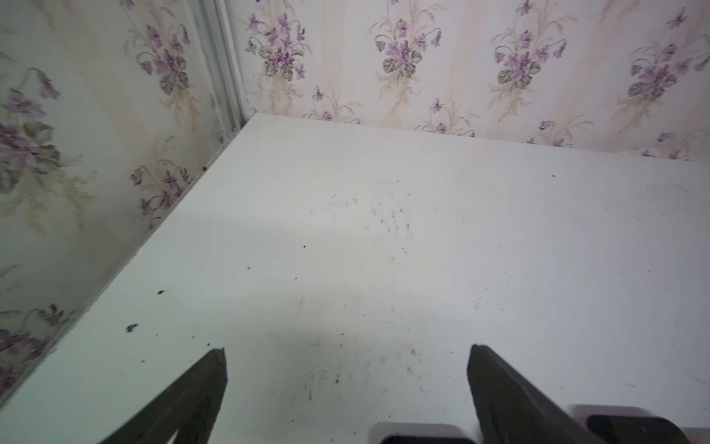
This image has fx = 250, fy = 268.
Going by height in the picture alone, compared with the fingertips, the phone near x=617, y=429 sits lower.
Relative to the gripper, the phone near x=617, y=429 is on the right.
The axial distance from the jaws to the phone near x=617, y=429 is 3 cm.
